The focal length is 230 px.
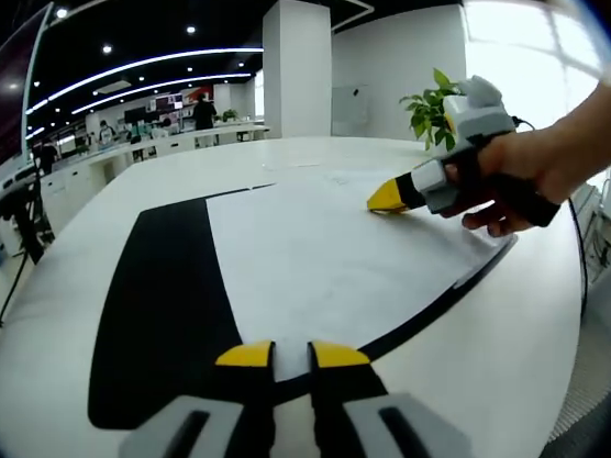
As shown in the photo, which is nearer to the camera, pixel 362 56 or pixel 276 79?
pixel 276 79

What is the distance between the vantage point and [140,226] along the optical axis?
251 millimetres

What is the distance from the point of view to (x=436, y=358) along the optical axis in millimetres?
108

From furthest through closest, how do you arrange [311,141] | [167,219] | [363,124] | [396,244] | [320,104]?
[363,124]
[320,104]
[311,141]
[167,219]
[396,244]

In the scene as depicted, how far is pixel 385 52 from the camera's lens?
242.0 centimetres

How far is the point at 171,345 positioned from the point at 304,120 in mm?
2981

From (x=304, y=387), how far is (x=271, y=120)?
3.087 meters

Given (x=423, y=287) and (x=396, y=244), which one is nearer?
(x=423, y=287)

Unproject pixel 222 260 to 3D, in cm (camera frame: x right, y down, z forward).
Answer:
(-7.2, 2.7, 19.1)

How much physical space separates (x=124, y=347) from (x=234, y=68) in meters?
7.182

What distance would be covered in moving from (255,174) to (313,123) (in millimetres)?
2669

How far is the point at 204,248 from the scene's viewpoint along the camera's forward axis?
0.209 meters

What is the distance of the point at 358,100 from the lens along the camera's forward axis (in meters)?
2.941

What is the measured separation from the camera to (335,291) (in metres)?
0.157

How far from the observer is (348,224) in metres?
0.241

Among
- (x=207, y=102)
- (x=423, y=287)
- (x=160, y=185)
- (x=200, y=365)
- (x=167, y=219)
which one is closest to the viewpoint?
(x=200, y=365)

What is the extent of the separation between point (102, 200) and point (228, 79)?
271.44 inches

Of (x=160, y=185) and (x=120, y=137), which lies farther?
(x=120, y=137)

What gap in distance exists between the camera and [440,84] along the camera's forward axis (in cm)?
70.6

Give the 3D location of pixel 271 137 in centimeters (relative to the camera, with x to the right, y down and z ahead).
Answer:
(-43.1, -121.4, 288.3)

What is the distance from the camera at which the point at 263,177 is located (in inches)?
16.76

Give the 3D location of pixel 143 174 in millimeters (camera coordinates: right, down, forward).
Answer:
(-482, -172, 556)

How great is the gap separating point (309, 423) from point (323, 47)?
10.953 ft
